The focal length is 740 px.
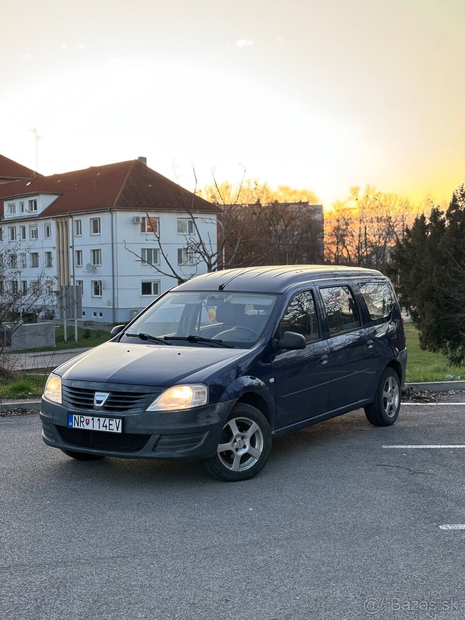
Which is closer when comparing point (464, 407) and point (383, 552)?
point (383, 552)

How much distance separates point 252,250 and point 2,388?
54.4 meters

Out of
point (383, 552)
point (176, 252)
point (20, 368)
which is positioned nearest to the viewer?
point (383, 552)

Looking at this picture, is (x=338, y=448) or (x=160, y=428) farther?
(x=338, y=448)

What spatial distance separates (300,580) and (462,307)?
86.3 feet

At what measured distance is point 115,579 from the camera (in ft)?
13.5

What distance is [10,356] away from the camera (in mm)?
13281

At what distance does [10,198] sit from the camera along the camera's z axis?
7150cm

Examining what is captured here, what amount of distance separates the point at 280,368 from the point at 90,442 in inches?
69.9

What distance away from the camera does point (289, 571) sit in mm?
4219

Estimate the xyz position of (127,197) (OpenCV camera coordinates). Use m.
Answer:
(-8.53, -9.12, 60.25)

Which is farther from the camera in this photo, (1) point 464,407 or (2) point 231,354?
(1) point 464,407

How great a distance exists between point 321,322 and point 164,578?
379cm

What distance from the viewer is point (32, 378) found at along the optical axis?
12734 mm

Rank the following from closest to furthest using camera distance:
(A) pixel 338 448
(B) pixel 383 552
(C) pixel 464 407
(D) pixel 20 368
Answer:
(B) pixel 383 552 < (A) pixel 338 448 < (C) pixel 464 407 < (D) pixel 20 368

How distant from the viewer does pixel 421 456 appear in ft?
23.1

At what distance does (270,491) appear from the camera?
5.87 m

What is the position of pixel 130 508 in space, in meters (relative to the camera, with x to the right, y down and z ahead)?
(-0.74, 1.45, 5.42)

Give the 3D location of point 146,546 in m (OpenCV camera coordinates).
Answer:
(-0.53, 1.48, 4.62)

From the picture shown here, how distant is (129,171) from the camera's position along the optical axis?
207 ft

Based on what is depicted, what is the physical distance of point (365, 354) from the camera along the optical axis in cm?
798

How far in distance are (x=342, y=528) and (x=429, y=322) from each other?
26.2m

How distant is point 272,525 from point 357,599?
1.26m
